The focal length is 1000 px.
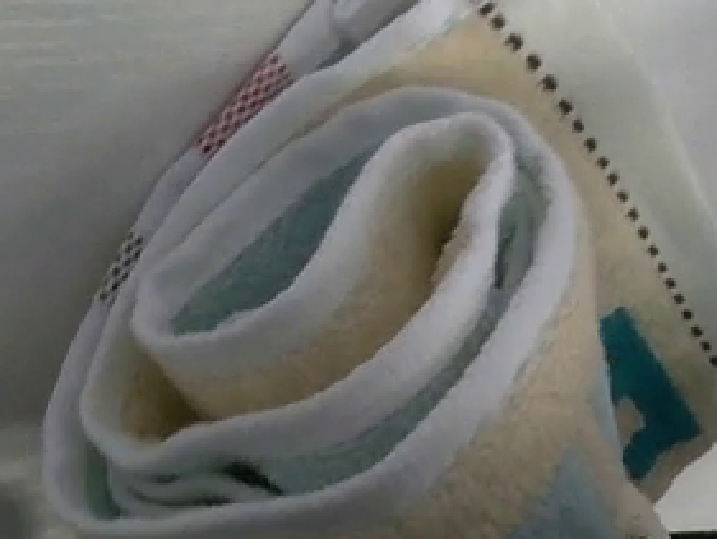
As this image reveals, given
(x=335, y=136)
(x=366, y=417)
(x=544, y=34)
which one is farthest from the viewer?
(x=544, y=34)

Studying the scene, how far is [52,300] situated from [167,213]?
0.020 metres

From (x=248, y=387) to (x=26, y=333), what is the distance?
0.129 ft

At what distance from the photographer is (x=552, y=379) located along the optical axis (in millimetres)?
114

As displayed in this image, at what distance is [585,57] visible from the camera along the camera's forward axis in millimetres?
156

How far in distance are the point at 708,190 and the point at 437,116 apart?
12.1 cm

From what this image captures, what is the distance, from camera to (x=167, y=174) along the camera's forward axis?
139 mm

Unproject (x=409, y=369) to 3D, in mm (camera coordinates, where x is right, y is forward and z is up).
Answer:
(6, 107, -11)

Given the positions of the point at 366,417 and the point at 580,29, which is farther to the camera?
the point at 580,29

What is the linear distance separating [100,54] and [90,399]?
42mm

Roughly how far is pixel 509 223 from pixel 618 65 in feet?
0.180

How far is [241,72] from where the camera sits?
0.140 meters

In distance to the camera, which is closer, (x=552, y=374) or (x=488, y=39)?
(x=552, y=374)

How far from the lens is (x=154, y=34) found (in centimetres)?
13.0

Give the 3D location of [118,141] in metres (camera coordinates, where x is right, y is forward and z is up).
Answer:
(-0.031, 0.133, 0.016)

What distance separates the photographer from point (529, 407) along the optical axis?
0.112 meters

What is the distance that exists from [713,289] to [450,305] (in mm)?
87

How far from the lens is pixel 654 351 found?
179mm

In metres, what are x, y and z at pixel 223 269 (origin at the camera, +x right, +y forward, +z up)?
(-0.017, 0.126, 0.000)

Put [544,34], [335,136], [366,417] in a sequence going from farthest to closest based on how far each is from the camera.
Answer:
[544,34] > [335,136] > [366,417]

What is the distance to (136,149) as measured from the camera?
136mm

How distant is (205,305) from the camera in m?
0.125

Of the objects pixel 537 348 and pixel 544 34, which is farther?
pixel 544 34
